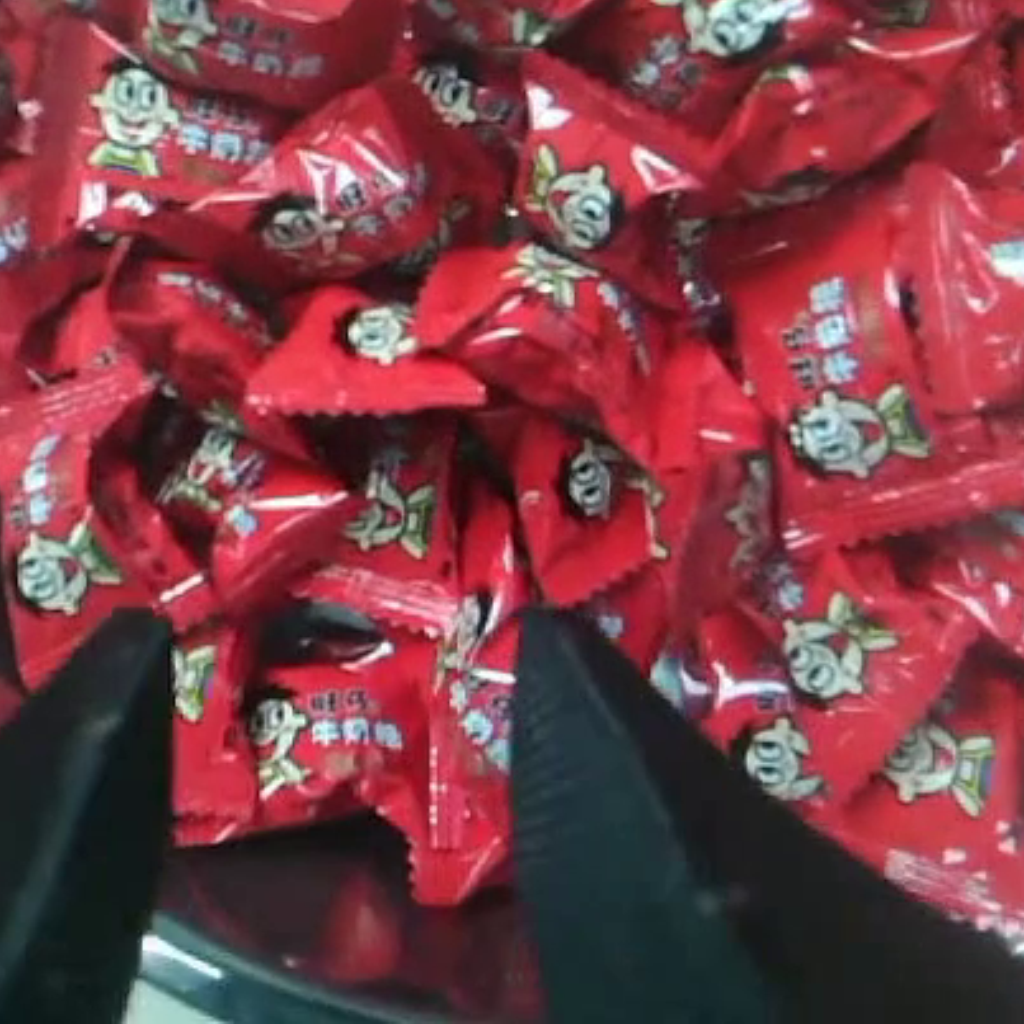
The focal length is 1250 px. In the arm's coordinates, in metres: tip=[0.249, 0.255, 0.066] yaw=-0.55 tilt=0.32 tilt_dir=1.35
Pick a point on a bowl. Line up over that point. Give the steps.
Bowl: at (296, 923)
Going straight down, the gripper lands at: (386, 560)
Error right in the picture ≈ -0.009 m
Error up in the picture ≈ -0.044 m
Picture right, in the arm's axes = (cos(yaw), sin(yaw)) = (cos(-0.55), sin(-0.55)) = (0.853, -0.523)
Picture up, in the arm's axes = (-sin(yaw), cos(yaw)) = (0.523, 0.853)
Move = error right × picture right + error up × picture up = -0.009 × (0.853, -0.523) + (-0.044) × (0.523, 0.853) = (-0.031, -0.033) m
Goal = tip + move = (0.249, 0.255) + (-0.031, -0.033) = (0.218, 0.222) m
Length of the move = √((-0.031)² + (-0.033)²) = 0.045 m
Lined up already (within 0.02 m)? 0.045 ≥ 0.02, so no
